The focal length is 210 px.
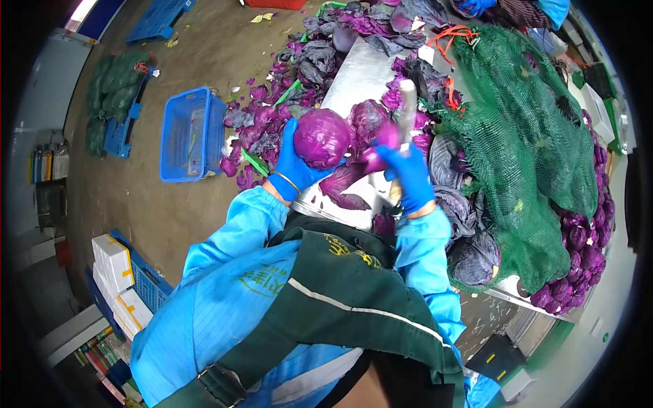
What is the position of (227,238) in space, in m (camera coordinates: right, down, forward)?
(-0.169, 0.064, 0.335)

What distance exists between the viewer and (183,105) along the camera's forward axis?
1125mm

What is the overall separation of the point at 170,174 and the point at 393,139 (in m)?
1.462

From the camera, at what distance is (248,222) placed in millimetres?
347

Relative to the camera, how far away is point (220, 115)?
3.916 feet

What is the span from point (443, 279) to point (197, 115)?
1704 mm

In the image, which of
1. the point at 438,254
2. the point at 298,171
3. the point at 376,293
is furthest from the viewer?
the point at 298,171

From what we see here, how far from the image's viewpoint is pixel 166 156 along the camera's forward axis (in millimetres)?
1097

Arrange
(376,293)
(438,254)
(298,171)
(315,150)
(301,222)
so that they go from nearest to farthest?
(376,293) < (438,254) < (315,150) < (298,171) < (301,222)

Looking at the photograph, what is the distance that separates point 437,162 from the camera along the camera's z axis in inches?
18.14

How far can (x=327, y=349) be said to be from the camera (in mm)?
134

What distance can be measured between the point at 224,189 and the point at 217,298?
4.461ft

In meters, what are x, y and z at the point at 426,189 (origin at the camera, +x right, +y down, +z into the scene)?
(0.160, -0.018, 0.296)

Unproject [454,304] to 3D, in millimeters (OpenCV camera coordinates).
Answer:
(223, 177, 274)

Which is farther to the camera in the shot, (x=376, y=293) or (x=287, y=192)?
(x=287, y=192)

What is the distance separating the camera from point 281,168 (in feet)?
1.182

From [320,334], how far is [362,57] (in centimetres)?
61.9

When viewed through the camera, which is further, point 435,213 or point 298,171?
point 298,171

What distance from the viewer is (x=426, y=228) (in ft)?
0.947

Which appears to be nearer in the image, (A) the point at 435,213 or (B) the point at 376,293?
(B) the point at 376,293

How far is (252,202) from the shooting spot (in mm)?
336

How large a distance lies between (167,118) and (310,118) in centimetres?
128.8

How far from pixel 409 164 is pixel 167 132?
1.454 meters
